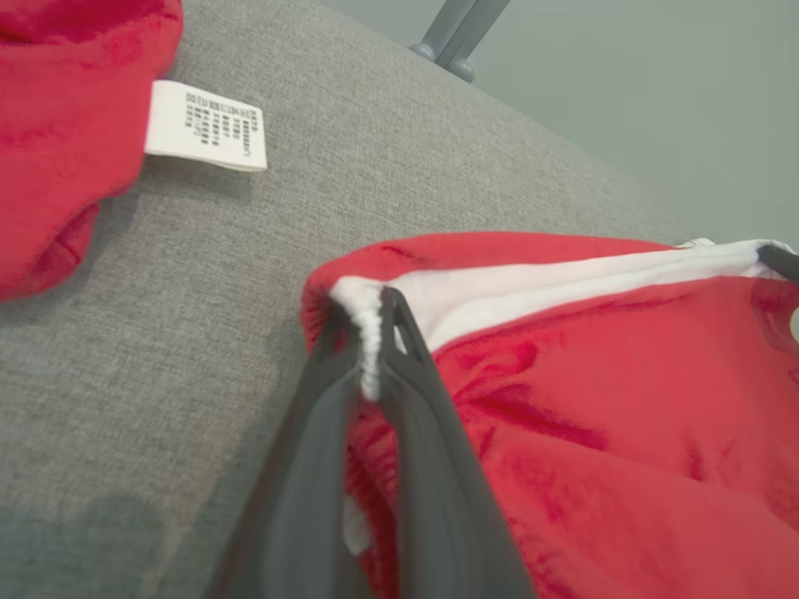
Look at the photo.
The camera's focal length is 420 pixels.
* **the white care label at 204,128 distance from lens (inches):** 5
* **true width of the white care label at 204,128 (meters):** 0.03
